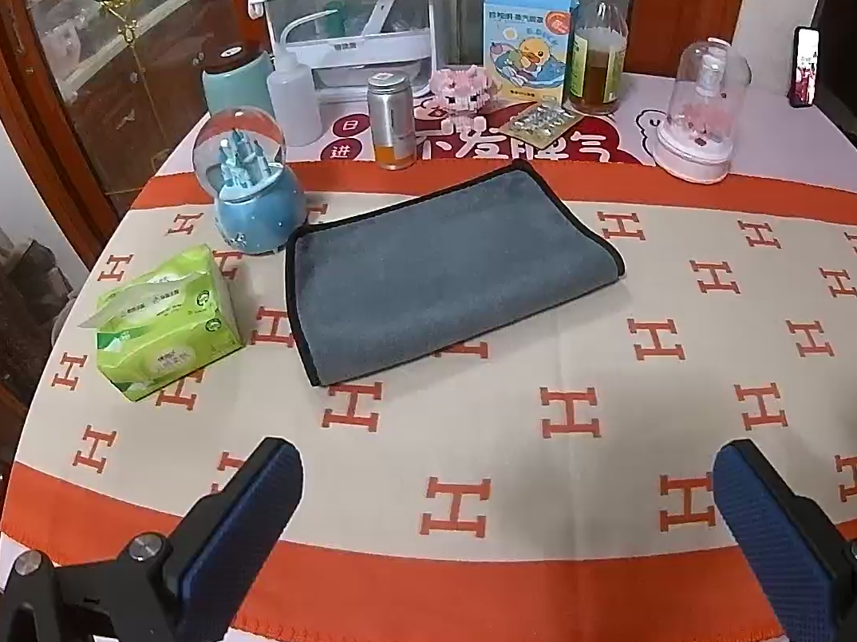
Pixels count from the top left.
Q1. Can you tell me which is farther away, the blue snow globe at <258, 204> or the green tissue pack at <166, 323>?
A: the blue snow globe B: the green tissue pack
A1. A: the blue snow globe

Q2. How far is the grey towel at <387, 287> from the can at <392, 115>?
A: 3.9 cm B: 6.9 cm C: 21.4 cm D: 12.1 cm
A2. C: 21.4 cm

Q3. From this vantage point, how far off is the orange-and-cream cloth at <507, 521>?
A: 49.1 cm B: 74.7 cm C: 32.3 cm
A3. C: 32.3 cm

